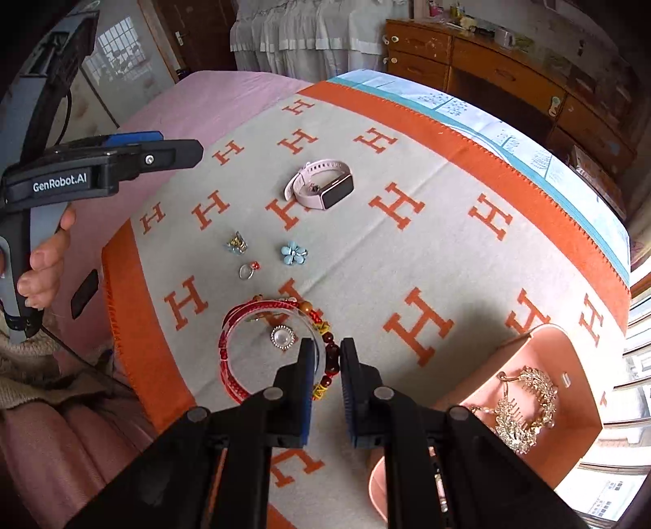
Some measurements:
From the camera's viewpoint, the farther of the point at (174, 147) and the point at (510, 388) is the point at (510, 388).
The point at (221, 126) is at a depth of 60.3 centimeters.
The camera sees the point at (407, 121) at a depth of 29.7 centimeters.
